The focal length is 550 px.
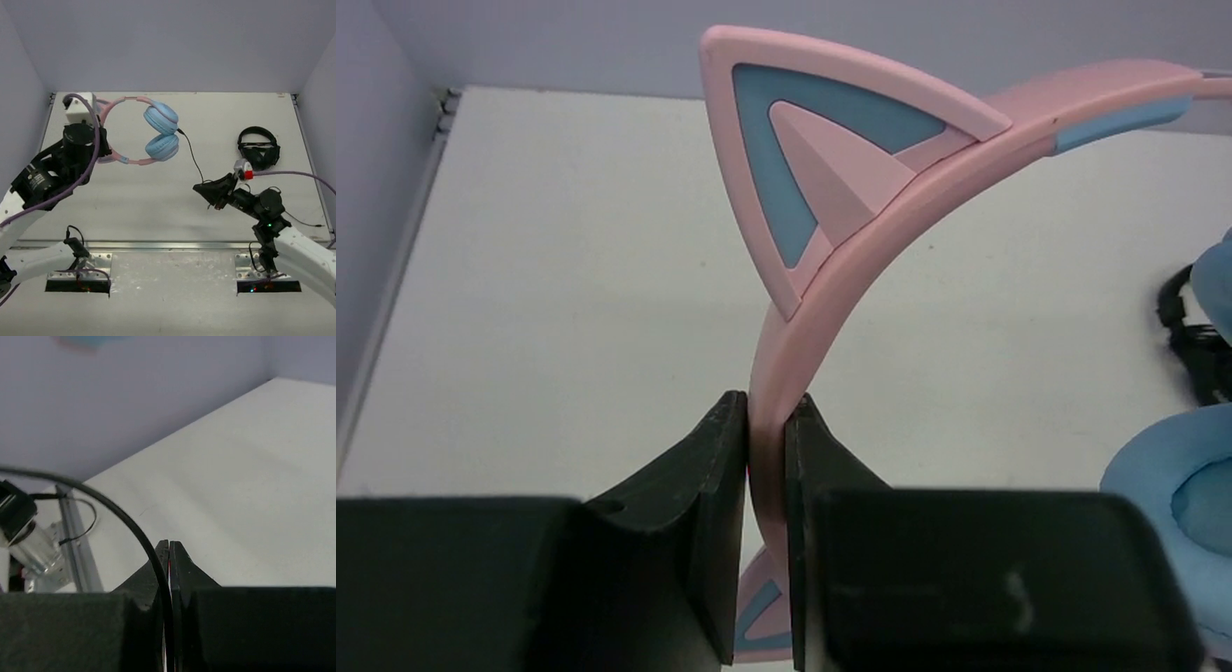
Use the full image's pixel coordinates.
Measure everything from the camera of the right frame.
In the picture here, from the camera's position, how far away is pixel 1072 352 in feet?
1.92

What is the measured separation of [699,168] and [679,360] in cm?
24.2

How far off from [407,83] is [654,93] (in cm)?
28.0

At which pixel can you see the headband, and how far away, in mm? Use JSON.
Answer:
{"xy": [924, 155], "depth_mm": 101}

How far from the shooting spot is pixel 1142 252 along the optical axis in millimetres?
649

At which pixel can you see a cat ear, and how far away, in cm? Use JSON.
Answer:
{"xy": [812, 155], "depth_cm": 10.0}

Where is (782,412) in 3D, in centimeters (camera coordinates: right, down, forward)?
(-0.1, 1.5, 12.3)

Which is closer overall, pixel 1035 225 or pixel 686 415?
pixel 686 415

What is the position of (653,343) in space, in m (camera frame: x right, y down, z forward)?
(-0.134, 0.000, 0.546)

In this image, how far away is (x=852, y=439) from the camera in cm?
52.5

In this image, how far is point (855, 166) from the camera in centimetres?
10.1

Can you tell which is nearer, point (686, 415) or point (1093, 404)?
point (686, 415)

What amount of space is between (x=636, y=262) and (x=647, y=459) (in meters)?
0.21

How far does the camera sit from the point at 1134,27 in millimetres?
606

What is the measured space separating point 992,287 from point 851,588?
624 millimetres

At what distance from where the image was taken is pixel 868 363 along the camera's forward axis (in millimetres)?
558

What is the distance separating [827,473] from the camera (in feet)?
0.29

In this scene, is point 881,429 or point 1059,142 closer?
point 1059,142

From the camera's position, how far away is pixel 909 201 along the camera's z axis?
10.1 cm
